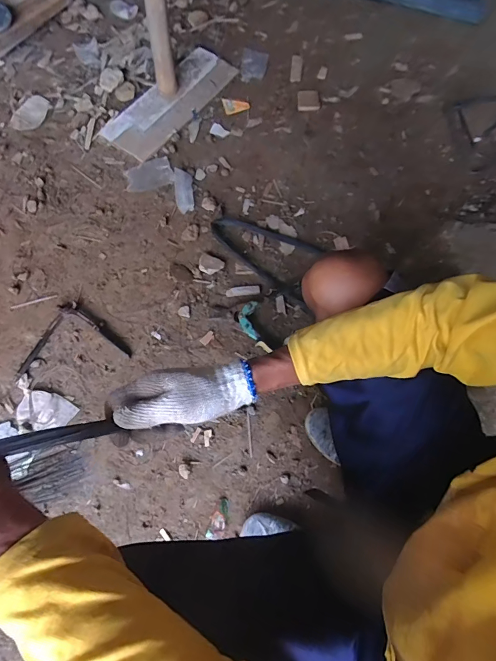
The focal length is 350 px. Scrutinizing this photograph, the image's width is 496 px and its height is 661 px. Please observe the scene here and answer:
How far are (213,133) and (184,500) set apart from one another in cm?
108.3

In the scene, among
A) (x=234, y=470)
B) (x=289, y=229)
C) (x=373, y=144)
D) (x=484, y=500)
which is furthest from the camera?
(x=373, y=144)

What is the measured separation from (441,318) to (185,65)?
4.457 ft

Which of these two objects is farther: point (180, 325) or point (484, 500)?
point (180, 325)

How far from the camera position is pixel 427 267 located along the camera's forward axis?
0.95 meters

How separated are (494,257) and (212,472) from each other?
89.4 centimetres

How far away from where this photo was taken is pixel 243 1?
1.41 metres

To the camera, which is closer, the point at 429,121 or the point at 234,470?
the point at 234,470

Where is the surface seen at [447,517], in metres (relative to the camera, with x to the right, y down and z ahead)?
(0.182, 0.171, 0.323)

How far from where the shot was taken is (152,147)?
43.81 inches

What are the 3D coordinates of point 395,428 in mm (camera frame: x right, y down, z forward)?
(214, 142, 514)

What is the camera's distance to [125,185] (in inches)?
42.23

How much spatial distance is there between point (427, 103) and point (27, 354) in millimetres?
1412

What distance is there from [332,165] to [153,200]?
0.55 meters

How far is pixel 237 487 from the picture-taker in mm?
787

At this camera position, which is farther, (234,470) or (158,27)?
(158,27)

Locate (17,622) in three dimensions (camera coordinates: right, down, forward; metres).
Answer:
(-0.166, 0.210, 0.255)

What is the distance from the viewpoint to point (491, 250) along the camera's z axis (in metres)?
0.93

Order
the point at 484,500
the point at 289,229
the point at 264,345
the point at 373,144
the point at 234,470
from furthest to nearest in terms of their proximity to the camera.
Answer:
the point at 373,144, the point at 289,229, the point at 264,345, the point at 234,470, the point at 484,500

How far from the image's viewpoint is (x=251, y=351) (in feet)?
2.91

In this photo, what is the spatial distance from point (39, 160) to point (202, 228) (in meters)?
0.56

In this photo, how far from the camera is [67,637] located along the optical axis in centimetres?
25.8

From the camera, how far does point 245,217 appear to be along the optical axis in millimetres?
1035
